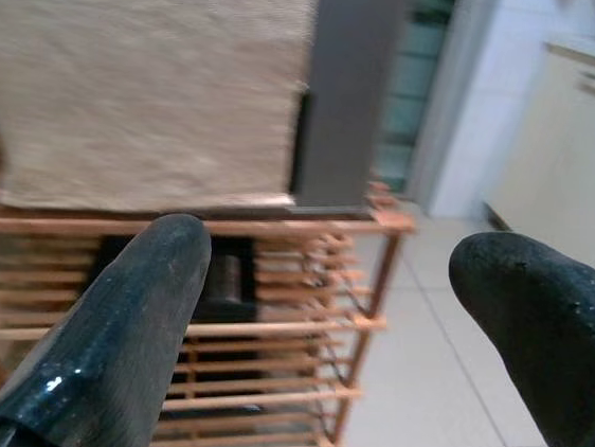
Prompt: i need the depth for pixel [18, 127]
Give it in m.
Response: About 0.407 m

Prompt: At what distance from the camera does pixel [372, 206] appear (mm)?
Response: About 525 mm

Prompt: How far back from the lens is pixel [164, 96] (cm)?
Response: About 40.8 cm

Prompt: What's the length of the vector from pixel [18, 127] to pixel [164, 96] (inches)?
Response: About 5.6 in

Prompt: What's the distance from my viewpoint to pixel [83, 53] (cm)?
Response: About 37.9 cm

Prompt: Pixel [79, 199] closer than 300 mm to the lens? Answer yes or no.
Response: No

